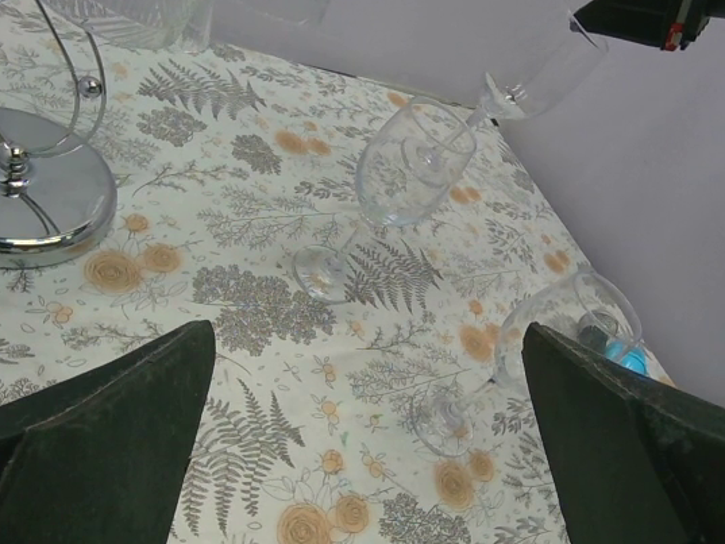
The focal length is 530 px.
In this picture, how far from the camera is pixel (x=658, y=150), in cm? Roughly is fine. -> ~83 cm
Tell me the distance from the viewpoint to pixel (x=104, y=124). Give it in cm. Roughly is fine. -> ~49 cm
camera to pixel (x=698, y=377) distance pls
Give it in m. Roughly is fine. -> ~0.78 m
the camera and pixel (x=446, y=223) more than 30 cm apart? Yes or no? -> yes
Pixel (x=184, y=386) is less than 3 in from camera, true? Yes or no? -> no
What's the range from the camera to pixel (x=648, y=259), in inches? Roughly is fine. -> ~33 in
